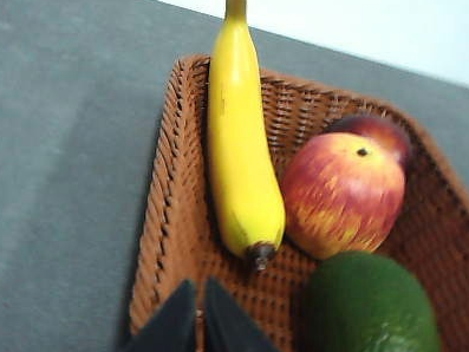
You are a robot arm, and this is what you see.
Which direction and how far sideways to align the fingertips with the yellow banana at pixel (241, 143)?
right 2.4 centimeters

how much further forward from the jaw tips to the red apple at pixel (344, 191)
16.5 centimeters

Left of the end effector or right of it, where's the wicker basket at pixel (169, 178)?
left

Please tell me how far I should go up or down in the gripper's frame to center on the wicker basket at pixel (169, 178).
down 2.7 centimeters

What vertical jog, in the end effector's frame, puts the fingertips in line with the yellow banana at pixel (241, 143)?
down 3.0 centimeters

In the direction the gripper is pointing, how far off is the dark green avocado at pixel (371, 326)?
8.1 centimeters

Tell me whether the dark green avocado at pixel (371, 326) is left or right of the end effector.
right

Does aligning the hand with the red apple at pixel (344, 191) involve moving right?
yep

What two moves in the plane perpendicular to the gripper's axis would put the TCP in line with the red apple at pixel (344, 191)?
right 7.8 centimeters / down 4.5 centimeters

